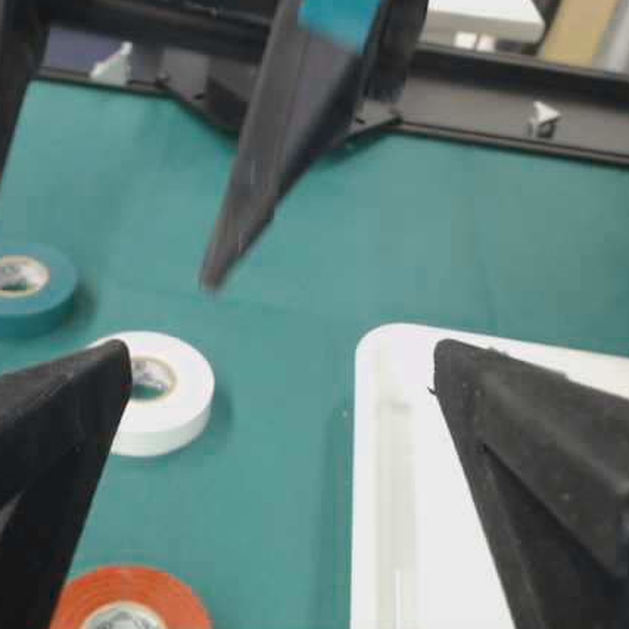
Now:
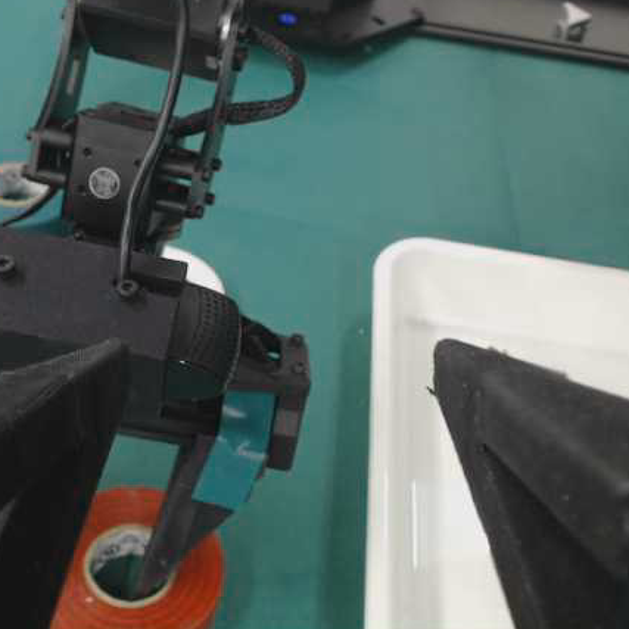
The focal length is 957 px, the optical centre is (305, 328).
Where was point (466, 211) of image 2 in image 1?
[444, 299]
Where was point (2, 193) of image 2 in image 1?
[1, 285]
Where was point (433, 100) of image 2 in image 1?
[412, 195]
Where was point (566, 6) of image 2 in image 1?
[536, 105]
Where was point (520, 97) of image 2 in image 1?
[495, 191]
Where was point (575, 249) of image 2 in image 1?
[549, 335]
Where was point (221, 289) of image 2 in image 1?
[211, 372]
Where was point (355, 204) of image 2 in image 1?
[338, 293]
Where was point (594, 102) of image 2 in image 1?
[565, 195]
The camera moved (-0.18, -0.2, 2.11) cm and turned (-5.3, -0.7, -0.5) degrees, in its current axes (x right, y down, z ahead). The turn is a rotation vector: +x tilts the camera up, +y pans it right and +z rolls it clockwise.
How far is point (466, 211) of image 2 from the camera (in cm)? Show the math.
Match in image 1: (444, 299)
Lens distortion: small
With the camera's turn undone = (444, 299) rotated by (5.3, 0.7, 0.5) degrees = (458, 211)
Shift in x = 458 - 466 = -8 px, too small to triangulate
Estimated depth ~ 59.8 cm
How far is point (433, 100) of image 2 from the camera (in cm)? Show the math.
Match in image 1: (412, 195)
Lens distortion: small
With the camera's turn undone = (412, 195) rotated by (5.3, 0.7, 0.5) degrees = (427, 104)
Shift in x = 427 - 433 = -6 px, too small to triangulate
Estimated depth ~ 68.7 cm
